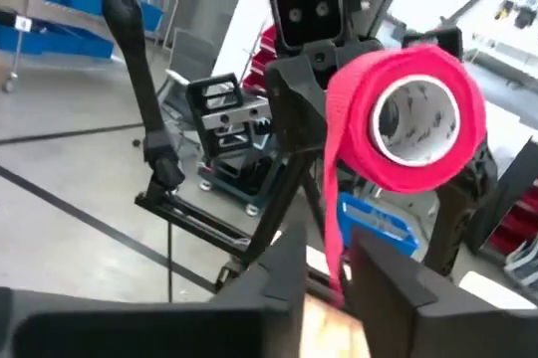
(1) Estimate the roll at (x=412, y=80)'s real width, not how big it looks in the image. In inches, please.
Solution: Probably around 2.1 in.
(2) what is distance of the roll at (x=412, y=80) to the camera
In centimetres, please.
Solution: That's 10.0 cm.
